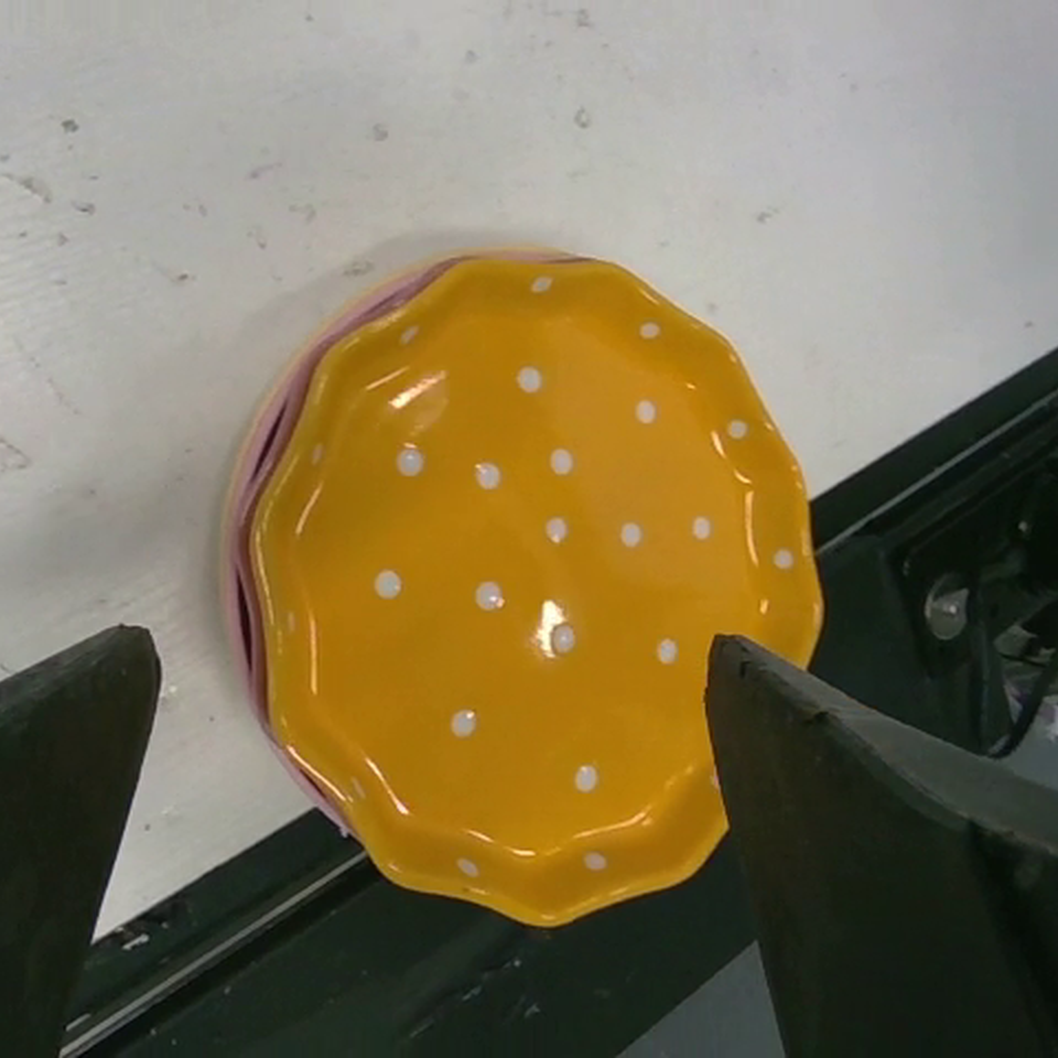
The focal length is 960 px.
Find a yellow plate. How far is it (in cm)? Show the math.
Pixel: (534, 516)
Endpoints: (386, 873), (665, 301)
Size in pixels = sqrt((665 - 386)**2 + (873 - 301)**2) = 636 px
Actual size ~ 19.3 cm
Depth = focal length * actual size / size in pixels = 960 * 19.3 / 636 = 29.1 cm
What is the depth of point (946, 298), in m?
0.428
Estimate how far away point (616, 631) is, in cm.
30.7
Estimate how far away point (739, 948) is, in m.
0.415
